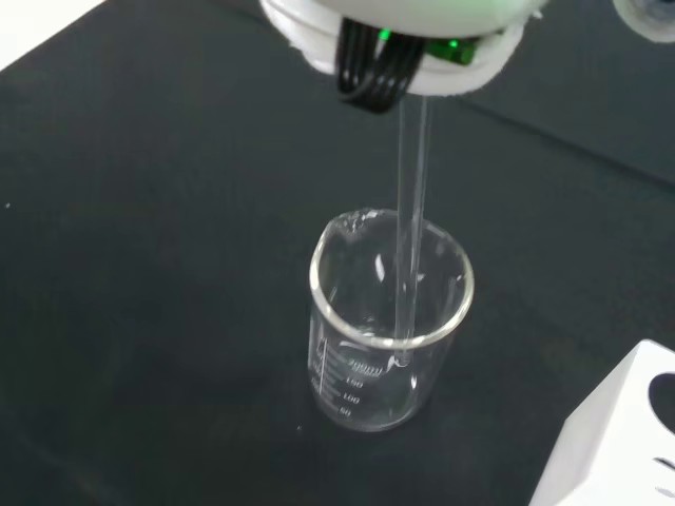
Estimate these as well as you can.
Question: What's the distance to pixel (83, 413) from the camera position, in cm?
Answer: 31.9

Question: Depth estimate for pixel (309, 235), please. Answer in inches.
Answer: 15.7

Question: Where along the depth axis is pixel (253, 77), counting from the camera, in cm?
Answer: 48.4

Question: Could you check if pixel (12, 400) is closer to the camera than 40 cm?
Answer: yes

